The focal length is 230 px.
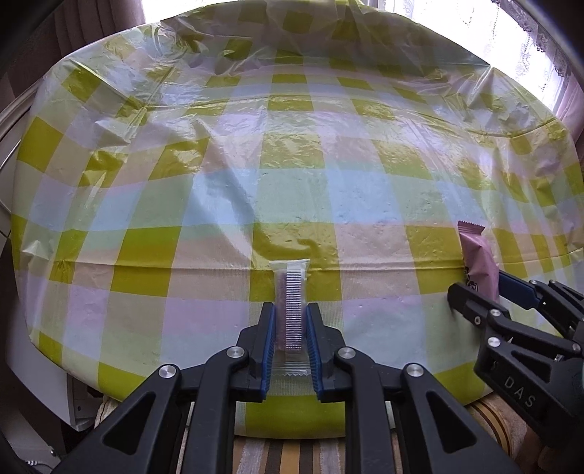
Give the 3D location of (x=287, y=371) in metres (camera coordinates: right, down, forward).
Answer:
(0.000, 0.067, 0.112)

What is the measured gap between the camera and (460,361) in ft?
0.36

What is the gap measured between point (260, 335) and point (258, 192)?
0.12m

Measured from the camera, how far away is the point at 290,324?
0.11 m

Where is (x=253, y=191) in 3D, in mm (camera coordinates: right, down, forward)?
(-27, -47, 169)

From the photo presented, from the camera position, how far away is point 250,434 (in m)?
0.10

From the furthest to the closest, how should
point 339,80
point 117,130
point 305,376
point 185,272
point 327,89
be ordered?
point 339,80 > point 327,89 > point 117,130 > point 185,272 > point 305,376

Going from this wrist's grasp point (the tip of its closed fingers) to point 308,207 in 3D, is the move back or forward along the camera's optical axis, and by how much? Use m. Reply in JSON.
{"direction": "forward", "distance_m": 0.032}

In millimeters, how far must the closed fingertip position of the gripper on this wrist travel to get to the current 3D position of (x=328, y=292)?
27

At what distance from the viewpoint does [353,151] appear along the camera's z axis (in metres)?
0.20

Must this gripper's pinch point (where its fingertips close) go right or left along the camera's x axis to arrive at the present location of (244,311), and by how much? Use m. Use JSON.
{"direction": "left", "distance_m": 0.026}

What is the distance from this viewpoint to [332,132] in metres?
0.21

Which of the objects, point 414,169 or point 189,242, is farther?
point 414,169

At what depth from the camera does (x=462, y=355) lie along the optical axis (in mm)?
110

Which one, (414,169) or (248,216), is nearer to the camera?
(248,216)

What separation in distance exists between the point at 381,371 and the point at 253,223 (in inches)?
4.83

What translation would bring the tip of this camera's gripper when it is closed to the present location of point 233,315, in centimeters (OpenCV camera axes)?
(-3.2, 0.3, -0.3)

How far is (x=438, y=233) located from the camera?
0.15 meters

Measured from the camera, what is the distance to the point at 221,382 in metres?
0.06

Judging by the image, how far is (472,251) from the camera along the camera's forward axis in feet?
0.39

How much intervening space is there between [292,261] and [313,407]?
0.09m

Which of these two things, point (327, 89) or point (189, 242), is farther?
point (327, 89)

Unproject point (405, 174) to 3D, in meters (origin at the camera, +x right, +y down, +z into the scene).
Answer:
(0.112, -0.074, 0.184)

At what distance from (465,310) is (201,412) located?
0.15 m

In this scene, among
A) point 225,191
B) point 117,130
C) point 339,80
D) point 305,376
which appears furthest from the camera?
point 339,80

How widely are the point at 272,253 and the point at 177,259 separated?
0.07 meters

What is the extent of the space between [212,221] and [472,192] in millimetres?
264
